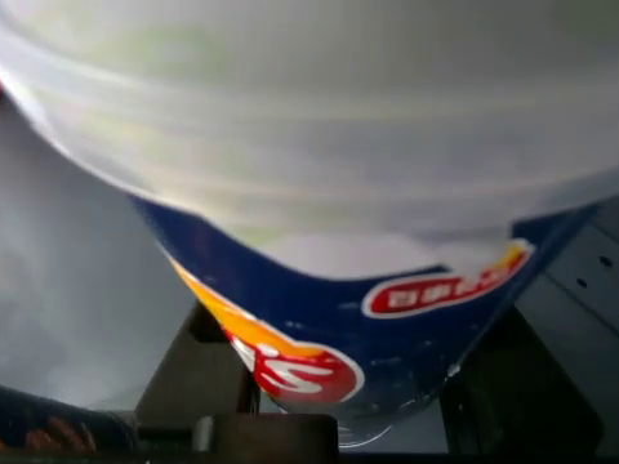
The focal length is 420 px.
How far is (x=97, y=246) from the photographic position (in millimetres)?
279

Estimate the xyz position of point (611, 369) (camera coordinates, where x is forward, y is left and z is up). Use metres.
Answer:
(0.212, -0.149, -0.068)

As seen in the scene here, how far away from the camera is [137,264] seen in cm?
26.9

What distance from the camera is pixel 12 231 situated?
0.291 meters

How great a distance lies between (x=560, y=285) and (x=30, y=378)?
0.297 m

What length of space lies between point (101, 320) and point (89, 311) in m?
0.011

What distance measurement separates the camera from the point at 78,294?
26.1cm

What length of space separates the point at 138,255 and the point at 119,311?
1.49 inches

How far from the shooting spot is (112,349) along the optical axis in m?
0.240

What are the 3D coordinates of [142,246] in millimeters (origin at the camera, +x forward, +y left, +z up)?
(276, 108, -10)

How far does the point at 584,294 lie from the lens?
22.9 cm

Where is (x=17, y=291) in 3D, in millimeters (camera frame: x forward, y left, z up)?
(265, 182, -37)

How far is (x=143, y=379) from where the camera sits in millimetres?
229

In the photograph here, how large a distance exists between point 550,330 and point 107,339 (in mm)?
241

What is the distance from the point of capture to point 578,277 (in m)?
0.228

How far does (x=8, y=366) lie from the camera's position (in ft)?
0.783
